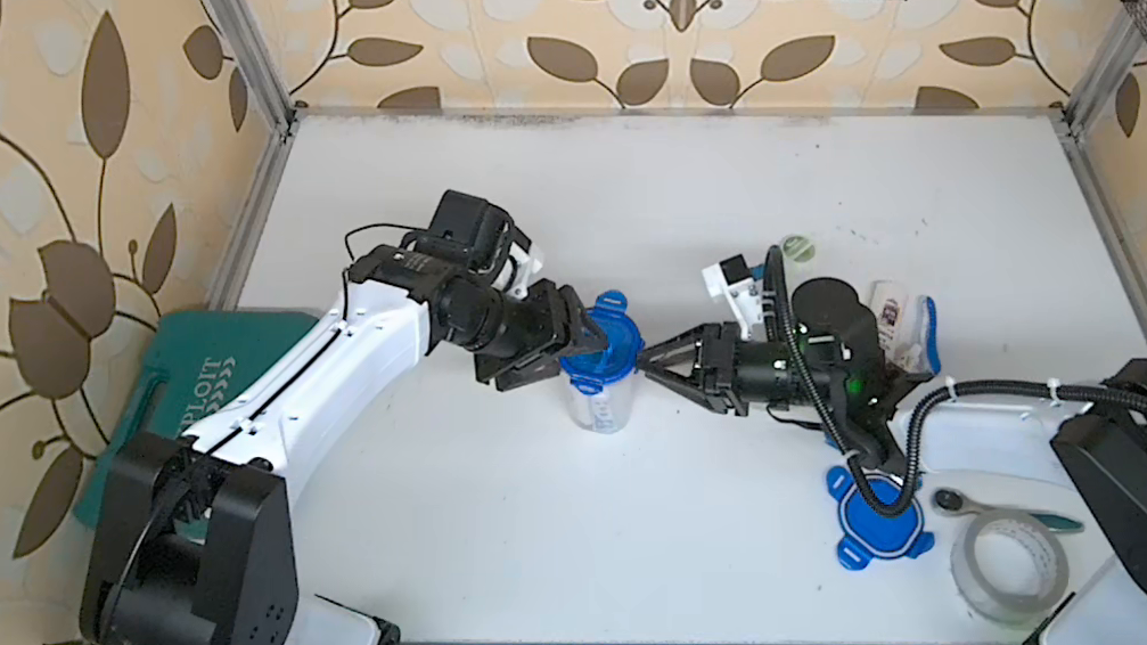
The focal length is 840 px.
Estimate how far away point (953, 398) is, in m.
0.623
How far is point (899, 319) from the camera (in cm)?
99.0
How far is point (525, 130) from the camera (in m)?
1.212
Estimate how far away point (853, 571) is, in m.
0.827
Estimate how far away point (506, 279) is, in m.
0.789
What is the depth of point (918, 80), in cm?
120.3
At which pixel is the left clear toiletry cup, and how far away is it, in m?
(606, 411), 0.871 m
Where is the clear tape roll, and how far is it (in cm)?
(1009, 568), 83.1 cm
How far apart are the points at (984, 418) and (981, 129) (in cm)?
73.0
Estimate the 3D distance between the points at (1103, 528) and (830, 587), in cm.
38.9
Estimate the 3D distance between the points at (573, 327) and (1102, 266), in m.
0.726
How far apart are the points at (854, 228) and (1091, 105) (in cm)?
42.5
